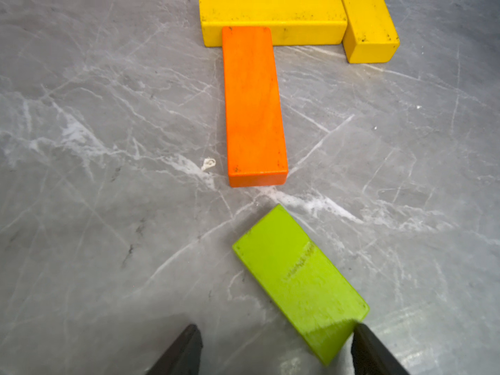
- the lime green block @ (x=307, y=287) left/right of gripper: right
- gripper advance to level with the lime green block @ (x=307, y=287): 10 millimetres
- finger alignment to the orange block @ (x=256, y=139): 11 millimetres to the left / 63 millimetres up
